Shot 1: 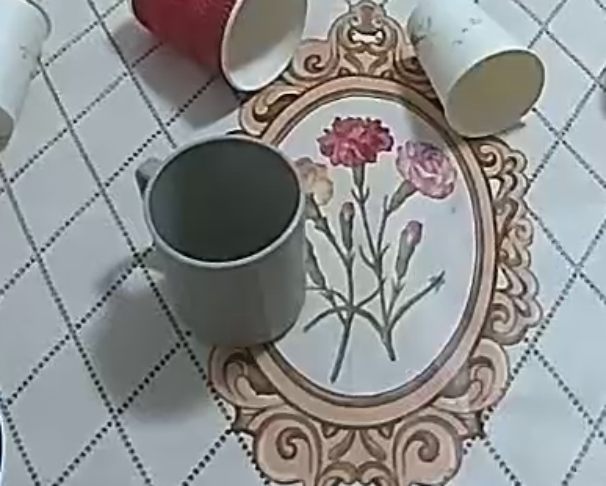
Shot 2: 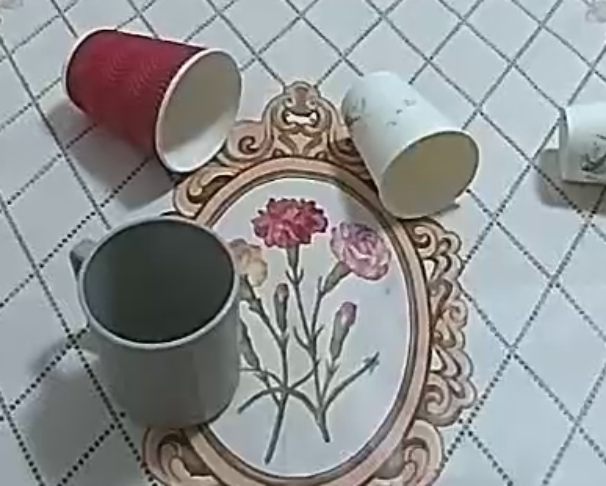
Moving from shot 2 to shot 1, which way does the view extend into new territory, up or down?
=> Down.
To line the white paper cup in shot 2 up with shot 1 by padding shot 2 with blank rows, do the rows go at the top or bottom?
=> Bottom.
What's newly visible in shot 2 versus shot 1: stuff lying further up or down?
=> Up.
